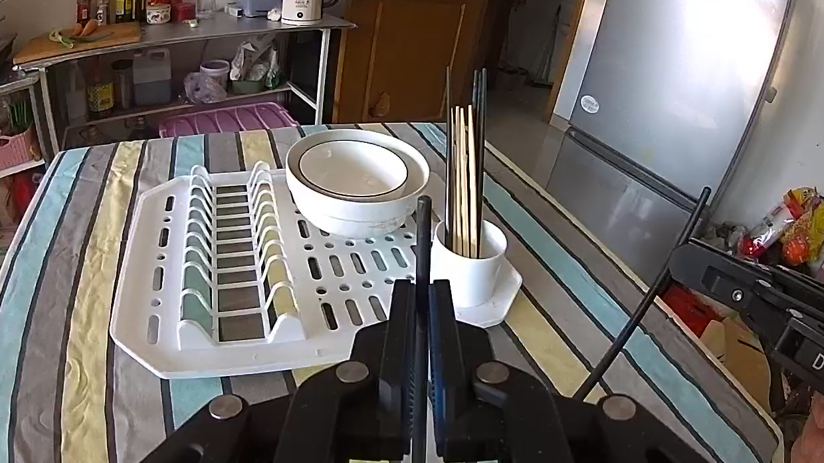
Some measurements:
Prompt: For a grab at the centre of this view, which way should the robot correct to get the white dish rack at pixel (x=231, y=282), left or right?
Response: Left

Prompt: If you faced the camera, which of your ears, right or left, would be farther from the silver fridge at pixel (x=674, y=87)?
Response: Right

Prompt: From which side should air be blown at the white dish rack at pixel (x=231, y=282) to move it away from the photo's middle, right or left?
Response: Right

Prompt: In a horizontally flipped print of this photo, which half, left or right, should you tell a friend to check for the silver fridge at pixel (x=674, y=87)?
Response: Left

